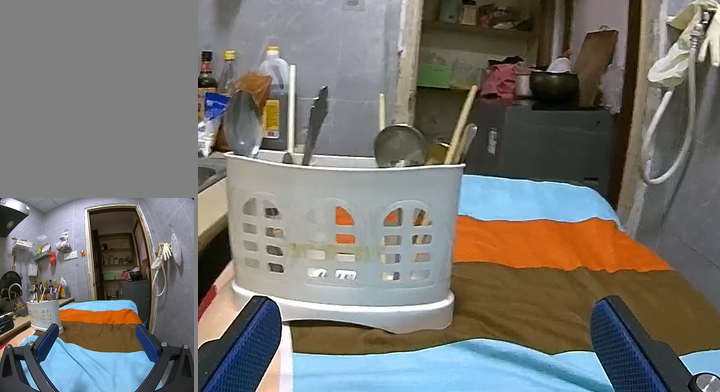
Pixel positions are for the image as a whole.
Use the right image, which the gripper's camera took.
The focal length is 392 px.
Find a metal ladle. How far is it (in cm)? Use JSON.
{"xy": [241, 127], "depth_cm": 28.9}
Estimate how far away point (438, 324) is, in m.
0.296
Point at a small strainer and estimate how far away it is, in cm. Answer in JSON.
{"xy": [398, 145], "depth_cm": 30.7}
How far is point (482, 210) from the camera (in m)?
0.578
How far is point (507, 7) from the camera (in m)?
2.178
